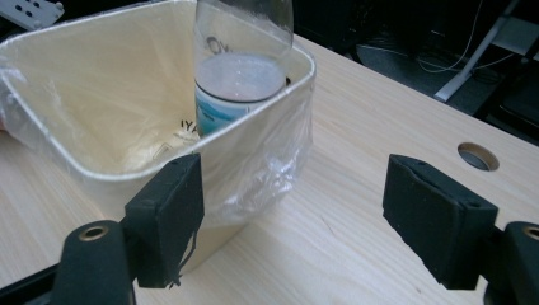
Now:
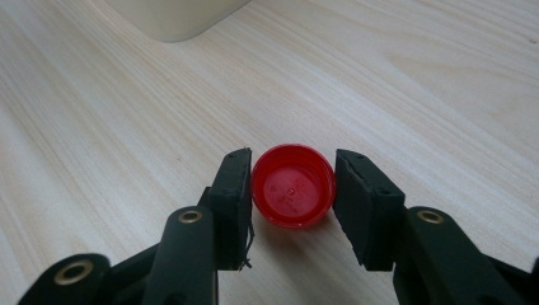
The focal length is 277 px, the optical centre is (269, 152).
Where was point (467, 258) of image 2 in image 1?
on the gripper
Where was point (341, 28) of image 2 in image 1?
[300, 269]
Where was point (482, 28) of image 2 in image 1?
[389, 275]
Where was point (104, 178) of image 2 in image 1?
out of view
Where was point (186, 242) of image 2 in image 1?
on the gripper
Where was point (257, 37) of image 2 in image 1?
[240, 274]
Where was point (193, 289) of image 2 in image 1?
on the gripper
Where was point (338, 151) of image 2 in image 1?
on the gripper
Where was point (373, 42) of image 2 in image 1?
[321, 285]
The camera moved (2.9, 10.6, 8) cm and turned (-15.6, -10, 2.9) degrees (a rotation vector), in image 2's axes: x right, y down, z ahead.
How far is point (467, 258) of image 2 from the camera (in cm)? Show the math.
Match in image 1: it moves with the camera, so can't triangulate
Depth by eye ≈ 5.4 cm
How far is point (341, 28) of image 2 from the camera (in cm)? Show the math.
Match in image 1: (300, 269)
Lens distortion: small
With the camera's turn undone = (300, 269) rotated by (15.6, 10, -2.9) degrees = (350, 187)
Shift in y = 187 - 28 = 159 px
Pixels from centre = 187 - 152 = 35 px
Depth = (focal length × move down - pixels from centre × move ahead) / shift = (277 × 10.6 - 35 × 8) / 159 = (2936.2 - 280) / 159 = 2656.2 / 159 = 16.7 cm
